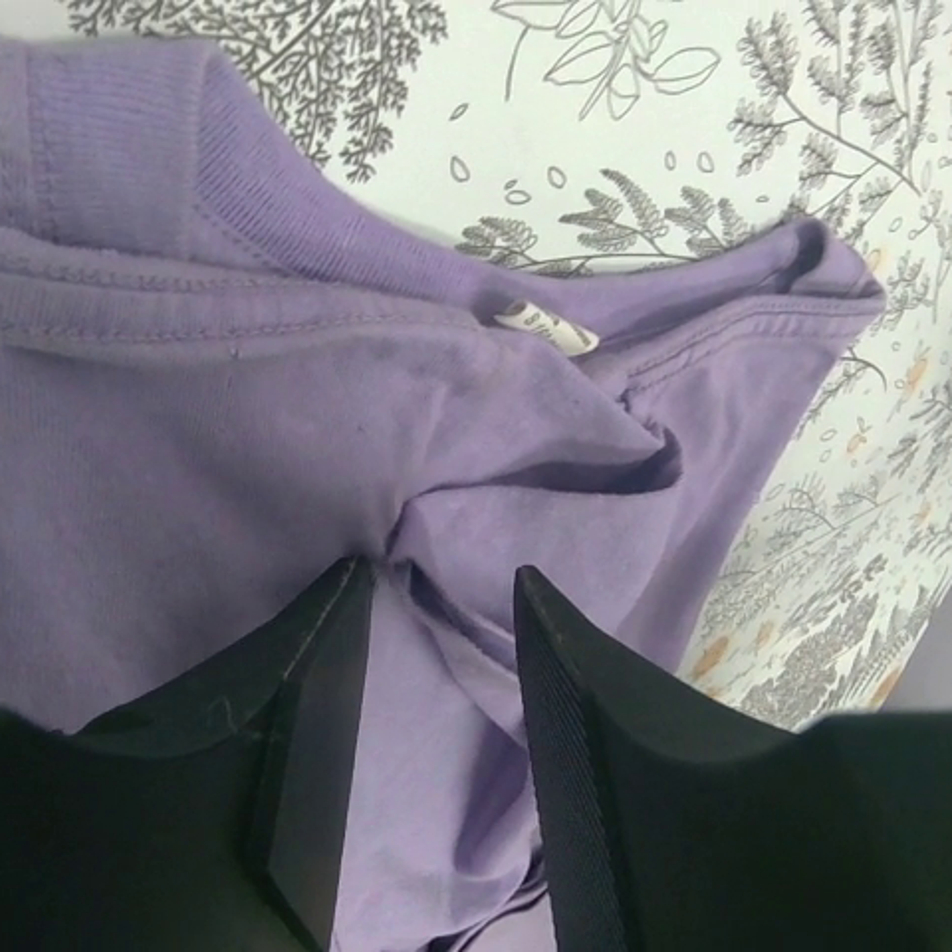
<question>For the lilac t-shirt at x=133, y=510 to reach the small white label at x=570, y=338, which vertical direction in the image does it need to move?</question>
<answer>Up</answer>
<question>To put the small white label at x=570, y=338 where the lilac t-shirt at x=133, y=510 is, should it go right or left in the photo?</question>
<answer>Left</answer>
